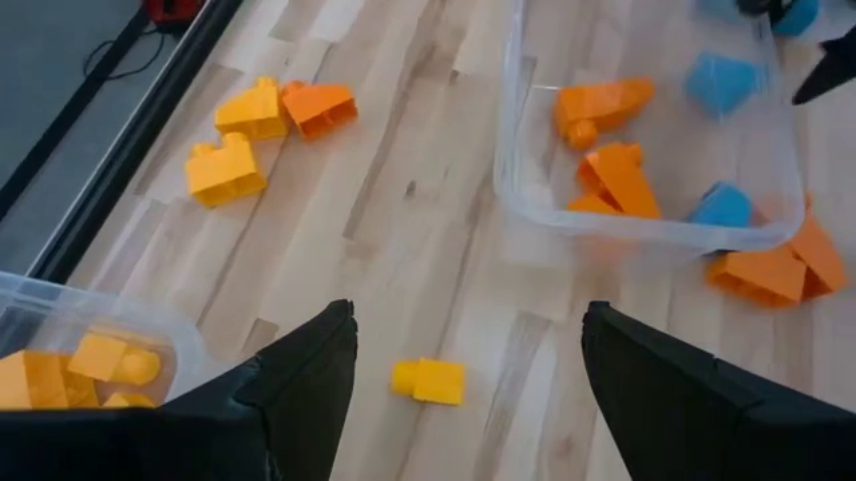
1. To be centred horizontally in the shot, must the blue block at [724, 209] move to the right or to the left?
left
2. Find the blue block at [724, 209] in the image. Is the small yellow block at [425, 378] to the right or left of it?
left
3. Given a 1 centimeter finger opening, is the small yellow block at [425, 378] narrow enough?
nope
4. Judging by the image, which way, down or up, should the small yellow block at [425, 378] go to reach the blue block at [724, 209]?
up
